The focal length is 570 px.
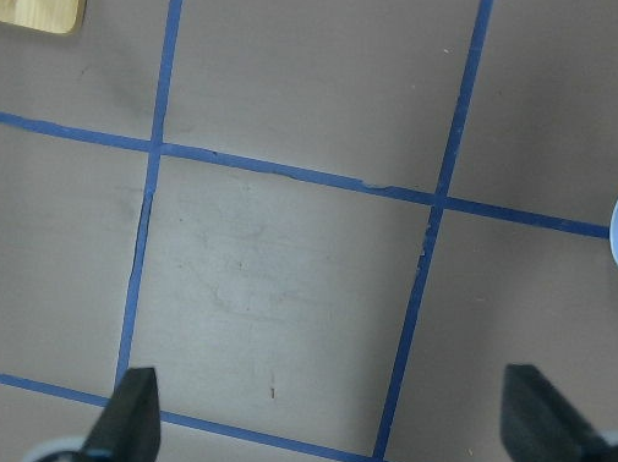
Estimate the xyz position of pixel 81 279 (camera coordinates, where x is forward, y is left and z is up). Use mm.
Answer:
(498, 204, -43)

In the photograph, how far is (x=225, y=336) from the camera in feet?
1.628

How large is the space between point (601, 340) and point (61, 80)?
507 mm

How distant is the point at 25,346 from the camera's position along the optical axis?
1.661 feet

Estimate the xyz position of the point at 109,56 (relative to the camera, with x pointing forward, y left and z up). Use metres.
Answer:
(0.481, 0.170, 0.149)

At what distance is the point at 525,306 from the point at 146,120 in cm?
35.7

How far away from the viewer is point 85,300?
0.500 m

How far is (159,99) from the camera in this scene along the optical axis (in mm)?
482

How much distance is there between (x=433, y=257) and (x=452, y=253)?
1.5cm

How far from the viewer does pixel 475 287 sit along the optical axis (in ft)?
1.583

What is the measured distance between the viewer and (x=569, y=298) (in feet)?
1.573

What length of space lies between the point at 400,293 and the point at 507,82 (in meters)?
0.193

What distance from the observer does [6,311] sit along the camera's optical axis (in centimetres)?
50.4

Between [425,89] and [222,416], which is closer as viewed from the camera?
[425,89]

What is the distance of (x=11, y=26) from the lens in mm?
482

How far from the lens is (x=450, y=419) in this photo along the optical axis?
492 millimetres

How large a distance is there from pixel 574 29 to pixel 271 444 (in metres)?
0.430

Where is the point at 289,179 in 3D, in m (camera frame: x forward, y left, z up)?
(0.483, 0.017, 0.044)

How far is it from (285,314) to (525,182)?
0.228 metres
